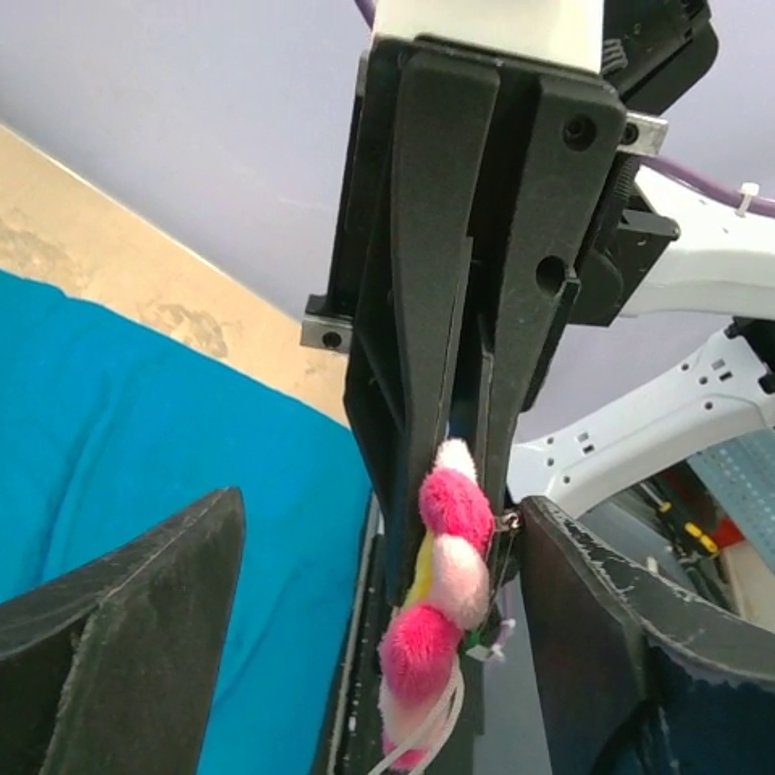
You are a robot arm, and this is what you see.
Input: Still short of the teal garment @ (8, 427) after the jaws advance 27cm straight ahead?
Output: nope
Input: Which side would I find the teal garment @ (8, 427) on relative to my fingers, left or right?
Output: left
